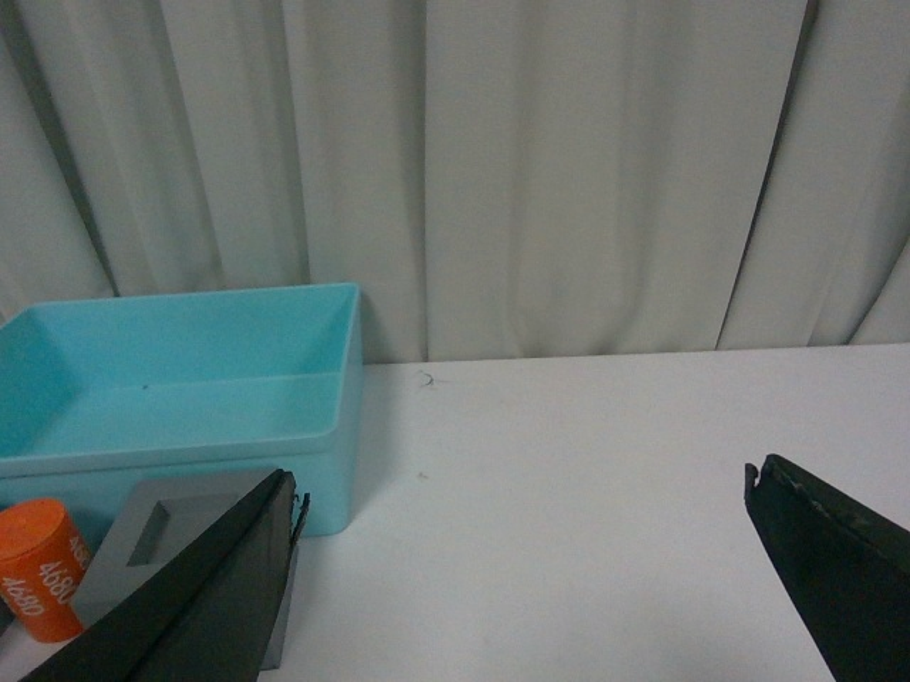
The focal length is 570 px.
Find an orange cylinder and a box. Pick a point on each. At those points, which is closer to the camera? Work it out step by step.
Orange cylinder: pixel (44, 566), depth ≈ 32.4 cm
Box: pixel (171, 455), depth ≈ 35.7 cm
Depths: 32.4 < 35.7
Answer: orange cylinder
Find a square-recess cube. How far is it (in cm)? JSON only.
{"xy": [171, 523], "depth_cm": 34.8}
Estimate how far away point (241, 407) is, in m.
0.554
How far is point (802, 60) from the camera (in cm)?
45.7
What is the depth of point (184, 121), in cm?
49.1
